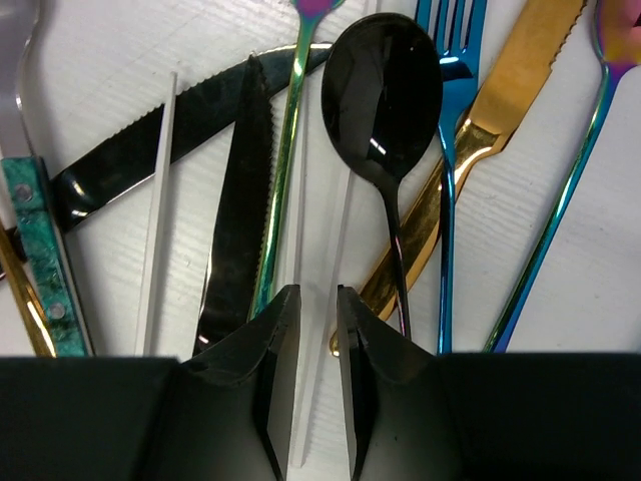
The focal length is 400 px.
[request] I need the actual distance from the blue fork at 448,150 to the spot at pixel 31,38, not the on-screen one. Answer in cm.
[reply] 14.8
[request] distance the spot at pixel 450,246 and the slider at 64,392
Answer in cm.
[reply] slider not found
[request] Quick one: the black spoon at 383,90 or the spot at pixel 157,314, which is farther out from the camera?
[reply] spot at pixel 157,314
[request] Find a thin white stick. Give the pixel, then the depth in cm.
[reply] 314,356, 17.1 cm
[request] Say the depth of the black knife at 238,220. Answer in cm.
[reply] 15.0
